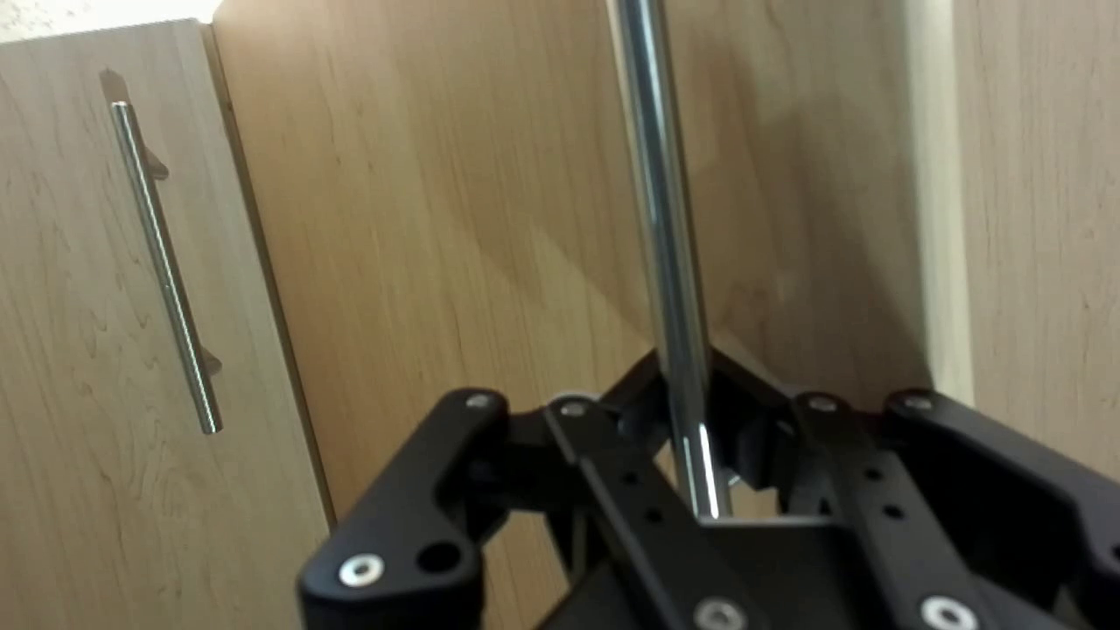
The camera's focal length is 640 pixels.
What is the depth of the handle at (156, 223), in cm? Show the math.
Physical span ~ 20.2 cm
Endpoints: (121, 101), (216, 431)
Apparent span = sqrt((216 - 121)**2 + (431 - 101)**2) = 343 px
Depth = focal length * physical span / apparent span = 640 * 20.2 / 343 = 37.7 cm
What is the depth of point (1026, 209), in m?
0.484
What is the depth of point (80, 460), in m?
0.422
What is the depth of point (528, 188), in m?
0.433
